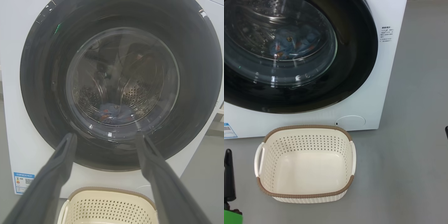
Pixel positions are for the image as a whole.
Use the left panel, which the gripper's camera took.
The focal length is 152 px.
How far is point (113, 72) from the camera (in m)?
0.41
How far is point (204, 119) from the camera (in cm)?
41.2
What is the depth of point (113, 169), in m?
0.47
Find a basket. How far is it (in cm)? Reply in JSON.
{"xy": [110, 205], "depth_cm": 53.5}
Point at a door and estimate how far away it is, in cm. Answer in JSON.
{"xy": [197, 78], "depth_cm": 36.9}
